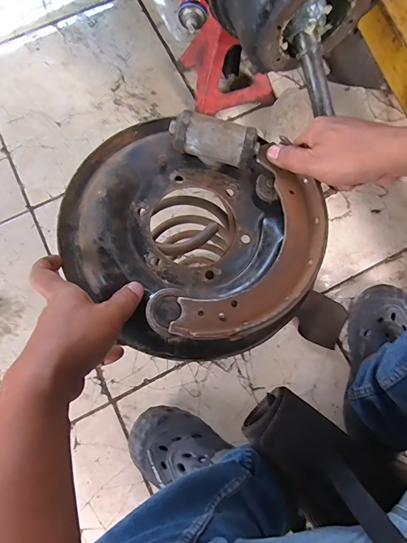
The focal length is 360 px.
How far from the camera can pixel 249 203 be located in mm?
397

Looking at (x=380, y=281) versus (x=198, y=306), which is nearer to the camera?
(x=198, y=306)

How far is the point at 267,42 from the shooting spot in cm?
43.1

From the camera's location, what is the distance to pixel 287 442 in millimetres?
431

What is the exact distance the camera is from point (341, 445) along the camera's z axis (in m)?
0.466

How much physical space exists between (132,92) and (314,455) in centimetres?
75.5

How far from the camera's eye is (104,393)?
2.065 ft

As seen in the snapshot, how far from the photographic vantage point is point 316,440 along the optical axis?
0.454 m

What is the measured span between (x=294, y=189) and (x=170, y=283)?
164mm

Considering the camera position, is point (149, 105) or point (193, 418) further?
point (149, 105)

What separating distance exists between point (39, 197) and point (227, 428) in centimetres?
57.0

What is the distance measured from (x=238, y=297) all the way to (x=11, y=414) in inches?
7.89

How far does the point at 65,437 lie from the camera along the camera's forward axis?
231 millimetres

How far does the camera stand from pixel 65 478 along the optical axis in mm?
216

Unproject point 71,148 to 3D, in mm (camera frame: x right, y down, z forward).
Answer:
(-273, -255, 734)

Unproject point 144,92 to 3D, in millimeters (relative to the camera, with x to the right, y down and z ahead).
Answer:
(-128, -385, 766)

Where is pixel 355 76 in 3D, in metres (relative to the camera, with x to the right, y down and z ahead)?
(0.330, -0.423, 0.770)

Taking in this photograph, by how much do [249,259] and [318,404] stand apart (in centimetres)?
38.8

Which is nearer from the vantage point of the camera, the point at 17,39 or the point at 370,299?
the point at 370,299

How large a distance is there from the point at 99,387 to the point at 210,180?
0.431 meters

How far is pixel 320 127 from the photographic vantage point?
1.090 feet

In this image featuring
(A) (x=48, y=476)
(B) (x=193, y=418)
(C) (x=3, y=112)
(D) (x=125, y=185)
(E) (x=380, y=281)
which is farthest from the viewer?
(C) (x=3, y=112)

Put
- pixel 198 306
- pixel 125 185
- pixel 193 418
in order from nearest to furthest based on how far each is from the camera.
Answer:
pixel 198 306 < pixel 125 185 < pixel 193 418
